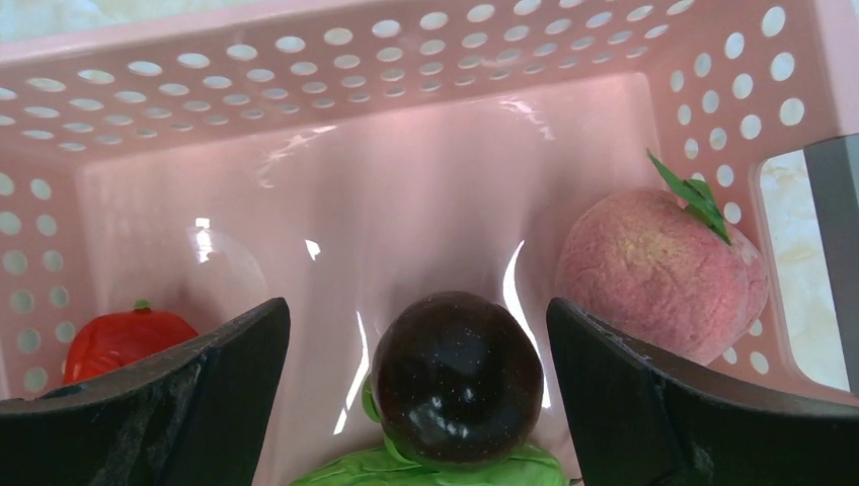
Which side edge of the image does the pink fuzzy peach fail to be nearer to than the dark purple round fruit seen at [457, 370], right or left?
left
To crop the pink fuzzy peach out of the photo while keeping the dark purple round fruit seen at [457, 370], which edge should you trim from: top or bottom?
top
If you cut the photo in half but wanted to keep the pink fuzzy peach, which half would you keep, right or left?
right
